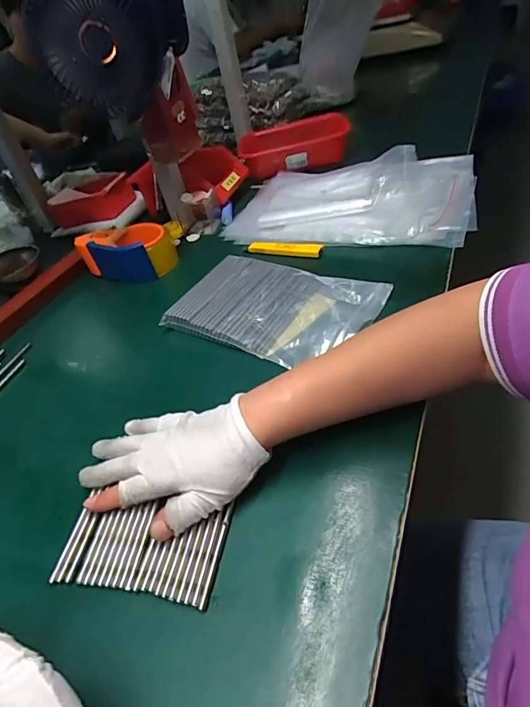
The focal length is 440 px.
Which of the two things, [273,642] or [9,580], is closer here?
[273,642]

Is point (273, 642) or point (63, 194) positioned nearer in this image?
point (273, 642)

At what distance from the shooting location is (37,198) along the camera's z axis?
2.756 feet

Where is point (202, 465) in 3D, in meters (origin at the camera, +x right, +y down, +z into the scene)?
(-0.049, 0.087, 0.338)

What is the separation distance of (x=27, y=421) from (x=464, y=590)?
20.13 inches

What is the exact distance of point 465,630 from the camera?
454mm

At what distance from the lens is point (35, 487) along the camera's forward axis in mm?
414

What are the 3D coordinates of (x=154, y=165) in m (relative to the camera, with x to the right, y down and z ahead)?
(-0.173, -0.297, 0.685)

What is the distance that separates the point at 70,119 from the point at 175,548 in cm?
139.3

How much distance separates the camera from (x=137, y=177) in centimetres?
78.1

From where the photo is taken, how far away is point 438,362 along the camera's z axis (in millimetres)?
318

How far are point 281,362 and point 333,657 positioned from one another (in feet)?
0.851

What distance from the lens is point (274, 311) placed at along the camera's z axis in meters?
0.508

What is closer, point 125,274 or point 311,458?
point 311,458

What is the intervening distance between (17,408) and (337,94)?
3.354ft

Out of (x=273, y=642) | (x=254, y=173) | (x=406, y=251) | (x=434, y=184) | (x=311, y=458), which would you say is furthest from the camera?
(x=254, y=173)

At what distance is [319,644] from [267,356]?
0.269 meters

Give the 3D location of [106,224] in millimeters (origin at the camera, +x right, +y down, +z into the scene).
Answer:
(-288, -235, 791)

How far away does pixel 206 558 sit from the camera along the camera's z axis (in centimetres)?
32.3

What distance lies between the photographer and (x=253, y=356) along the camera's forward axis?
47.8 centimetres

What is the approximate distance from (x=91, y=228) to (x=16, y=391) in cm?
39.4

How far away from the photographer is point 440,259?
1.832ft

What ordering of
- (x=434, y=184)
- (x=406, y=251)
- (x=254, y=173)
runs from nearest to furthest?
(x=406, y=251) < (x=434, y=184) < (x=254, y=173)
